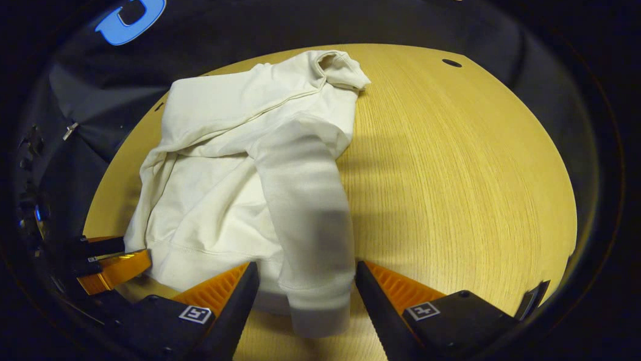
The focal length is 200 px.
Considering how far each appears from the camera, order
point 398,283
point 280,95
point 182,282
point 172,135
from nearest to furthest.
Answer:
1. point 398,283
2. point 182,282
3. point 172,135
4. point 280,95

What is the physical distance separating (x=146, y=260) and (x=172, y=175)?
151mm

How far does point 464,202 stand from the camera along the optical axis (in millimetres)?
162

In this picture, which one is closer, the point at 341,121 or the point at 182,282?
the point at 182,282

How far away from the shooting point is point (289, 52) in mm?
454

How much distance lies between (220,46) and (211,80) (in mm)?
269

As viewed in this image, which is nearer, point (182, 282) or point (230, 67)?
point (182, 282)

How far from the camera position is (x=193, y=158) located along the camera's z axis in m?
0.243

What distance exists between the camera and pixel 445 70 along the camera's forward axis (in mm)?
323

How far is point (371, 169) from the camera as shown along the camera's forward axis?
0.202 meters

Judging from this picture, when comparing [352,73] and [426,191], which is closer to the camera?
[426,191]

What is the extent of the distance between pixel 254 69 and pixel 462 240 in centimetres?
51.1

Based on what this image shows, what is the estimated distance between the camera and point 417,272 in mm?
136

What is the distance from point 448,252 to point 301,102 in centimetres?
28.3

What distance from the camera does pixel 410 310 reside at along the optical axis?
0.065 metres

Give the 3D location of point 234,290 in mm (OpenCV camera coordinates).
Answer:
(-51, 78, 94)

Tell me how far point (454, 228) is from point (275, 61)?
55.6 cm

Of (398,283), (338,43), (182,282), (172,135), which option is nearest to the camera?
(398,283)

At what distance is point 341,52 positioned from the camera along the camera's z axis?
0.721 ft

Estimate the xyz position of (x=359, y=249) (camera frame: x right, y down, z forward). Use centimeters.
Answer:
(3.5, 6.7, 15.7)

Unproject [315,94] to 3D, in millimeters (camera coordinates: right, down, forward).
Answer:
(-4, -150, 275)

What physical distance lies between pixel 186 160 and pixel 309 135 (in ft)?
0.664

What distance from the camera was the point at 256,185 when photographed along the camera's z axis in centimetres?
19.1
